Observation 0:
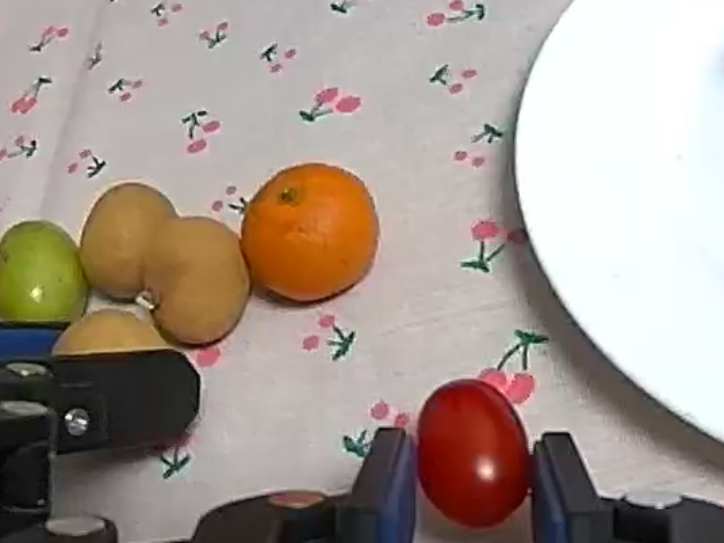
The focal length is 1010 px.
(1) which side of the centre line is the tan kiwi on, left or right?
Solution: Left.
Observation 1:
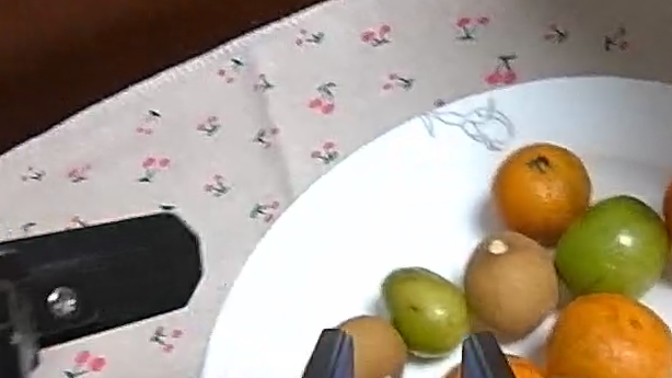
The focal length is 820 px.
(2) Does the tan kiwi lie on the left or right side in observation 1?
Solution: Right.
